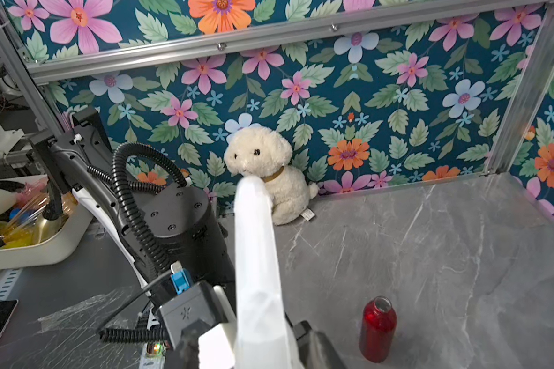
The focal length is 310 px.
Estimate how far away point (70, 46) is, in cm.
59.7
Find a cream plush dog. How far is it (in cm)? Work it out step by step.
Location: (258, 152)
Endpoints: (238, 131), (303, 209)
Span in the image = √((303 - 238)² + (209 - 131)²) = 102 px
Actual span ≈ 22.5 cm
Distance = focal length × actual span / span in the image = 310 × 22.5 / 102 = 68.4 cm
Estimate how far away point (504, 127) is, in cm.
73.3
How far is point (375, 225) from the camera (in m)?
0.710
